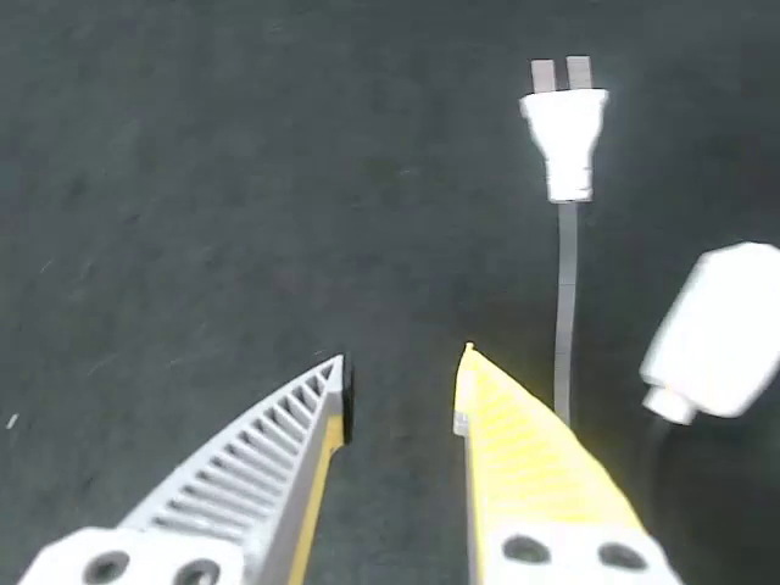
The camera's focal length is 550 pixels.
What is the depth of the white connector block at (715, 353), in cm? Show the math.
Physical size ≈ 5.7 cm
Endpoints: (677, 422), (774, 248)
Apparent size = √((774 - 677)² + (422 - 248)²) = 199 px
Depth = focal length × physical size / apparent size = 550 × 5.7 / 199 = 15.8 cm
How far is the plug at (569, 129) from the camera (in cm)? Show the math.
Physical size ≈ 2.6 cm
Endpoints: (530, 129), (600, 129)
Apparent size = 600 - 530 = 70 px
Depth = focal length × physical size / apparent size = 550 × 2.6 / 70 = 20.4 cm
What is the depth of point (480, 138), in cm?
20.8
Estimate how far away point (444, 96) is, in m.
0.21
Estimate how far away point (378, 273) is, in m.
0.20
